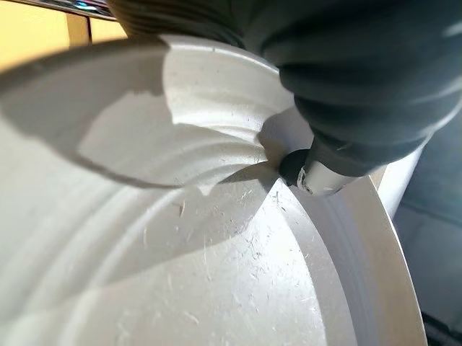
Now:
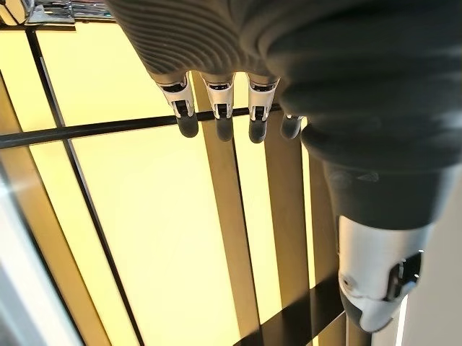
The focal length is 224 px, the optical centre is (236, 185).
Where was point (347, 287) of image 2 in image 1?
moved
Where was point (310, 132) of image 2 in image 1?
on the gripper
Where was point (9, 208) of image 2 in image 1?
out of view
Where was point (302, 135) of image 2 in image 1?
on the gripper
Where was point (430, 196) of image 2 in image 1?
on the gripper
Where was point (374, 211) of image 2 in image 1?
on the gripper
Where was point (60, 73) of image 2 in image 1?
out of view
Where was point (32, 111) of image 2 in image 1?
out of view
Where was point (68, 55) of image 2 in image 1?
out of view
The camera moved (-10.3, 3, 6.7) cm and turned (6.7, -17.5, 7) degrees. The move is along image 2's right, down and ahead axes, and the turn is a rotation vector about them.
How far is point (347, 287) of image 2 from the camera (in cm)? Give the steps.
Match in image 1: it moved, so can't triangulate
Depth ≈ 7.0 cm
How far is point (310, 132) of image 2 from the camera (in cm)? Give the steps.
Match in image 1: it moves with the camera, so can't triangulate
Depth ≈ 6.0 cm
